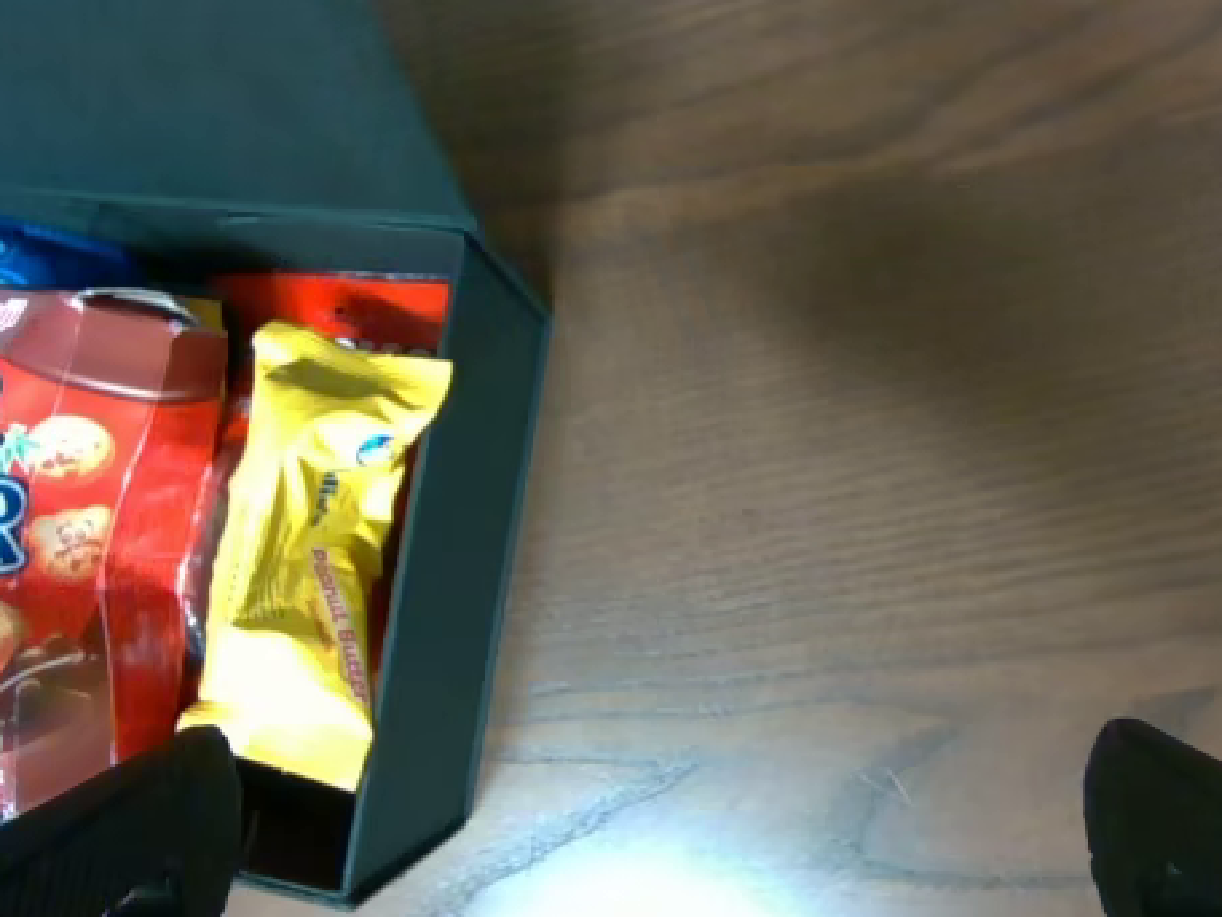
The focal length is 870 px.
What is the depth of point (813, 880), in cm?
27.7
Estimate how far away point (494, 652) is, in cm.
29.9
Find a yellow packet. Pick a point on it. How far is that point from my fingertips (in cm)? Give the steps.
Where the fingertips would meet: at (646, 793), depth ≈ 9.5 cm
Yellow packet: at (344, 400), depth ≈ 23.1 cm
Ahead = object depth − fingertip depth = 23.1 − 9.5 = 13.6 cm
Right of the fingertips ≈ -8.1 cm
Down from the fingertips ≈ -5.4 cm
Distance = √(ahead² + right² + down²) = √(13.6² + (-8.1)² + (-5.4)²) = 16.7 cm
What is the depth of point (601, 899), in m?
0.287
